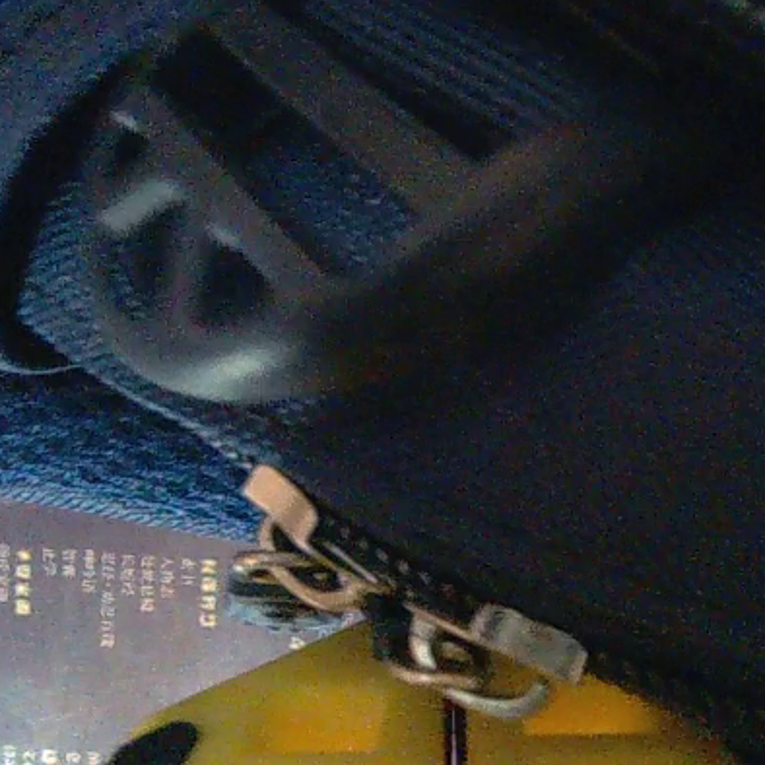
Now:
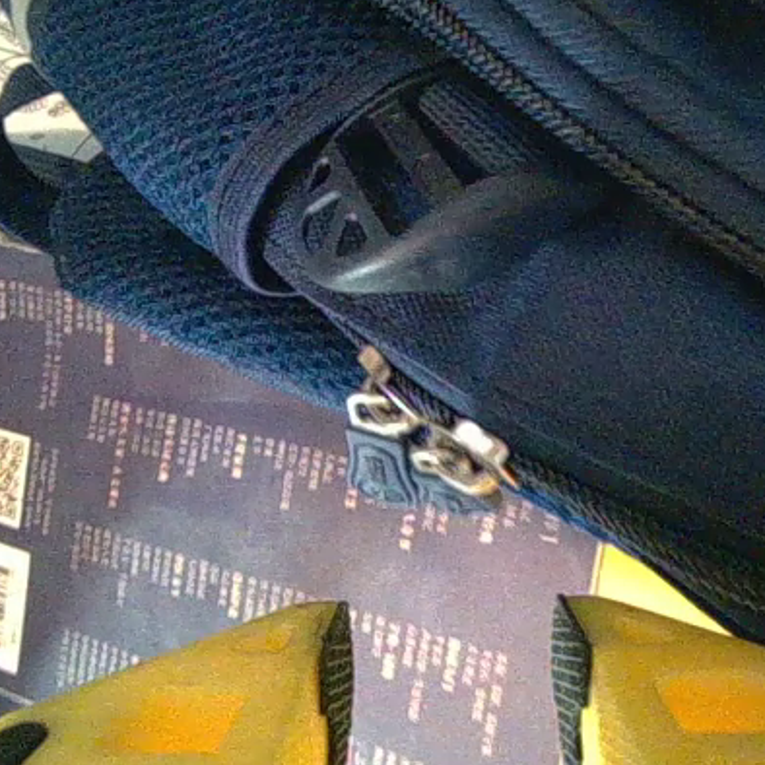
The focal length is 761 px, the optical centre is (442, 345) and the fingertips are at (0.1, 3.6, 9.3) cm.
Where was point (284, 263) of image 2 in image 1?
[66, 328]
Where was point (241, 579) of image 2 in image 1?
[56, 758]
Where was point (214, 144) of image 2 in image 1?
out of view
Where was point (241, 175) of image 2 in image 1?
out of view
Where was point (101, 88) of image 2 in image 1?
out of view
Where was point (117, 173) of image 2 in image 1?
out of view
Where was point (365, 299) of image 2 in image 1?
[258, 405]
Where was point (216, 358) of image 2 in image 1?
out of view
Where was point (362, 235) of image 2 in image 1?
[253, 274]
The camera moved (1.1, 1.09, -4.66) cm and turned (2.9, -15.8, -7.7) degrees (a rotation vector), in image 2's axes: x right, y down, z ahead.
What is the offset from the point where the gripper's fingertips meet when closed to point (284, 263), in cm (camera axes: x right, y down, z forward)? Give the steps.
In image 1: (66, 328)
Lens distortion: small
Corrected for the turn = (66, 328) rotated by (-2.9, 15.8, 7.7) degrees = (303, 334)
Parallax in y = 334 − 263 = 71 px
Pixels from centre = 334 − 345 = -11 px
Depth = (focal length × move down − pixels from centre × move ahead) ÷ parallax = (761 × 1.09 − (-11) × (-4.66)) ÷ 71 = (829.49 − 51.26) ÷ 71 = 778.23 ÷ 71 = 11.0 cm
Right of the camera = (x − centre x) × depth ÷ focal length = (284 − 442) × 11.0 ÷ 761 = -2.3 cm
Down from the camera = (y − centre y) × depth ÷ focal length = (263 − 345) × 11.0 ÷ 761 = -1.2 cm
From the fingertips = (right, down, depth) − fingertips = (-2.3, -1.2, 11.0) − (0.1, 3.6, 9.3) = (-2.4, -4.8, 1.7) cm
Between the fingers? no
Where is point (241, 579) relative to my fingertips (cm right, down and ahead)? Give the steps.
In image 1: (56, 758)
Lens distortion: small
Corrected for the turn = (56, 758) rotated by (-2.9, 15.8, 7.7) degrees = (238, 726)
Parallax in y = 726 − 579 = 147 px
Pixels from centre = 726 − 345 = 381 px
Depth = (focal length × move down − pixels from centre × move ahead) ÷ parallax = (761 × 1.09 − 381 × (-4.66)) ÷ 147 = (829.49 − (-1775.46)) ÷ 147 = 2604.95 ÷ 147 = 17.7 cm
Right of the camera = (x − centre x) × depth ÷ focal length = (241 − 442) × 17.7 ÷ 761 = -4.7 cm
Down from the camera = (y − centre y) × depth ÷ focal length = (579 − 345) × 17.7 ÷ 761 = 5.4 cm
From the fingertips = (right, down, depth) − fingertips = (-4.7, 5.4, 17.7) − (0.1, 3.6, 9.3) = (-4.8, 1.8, 8.4) cm
Between the fingers? no
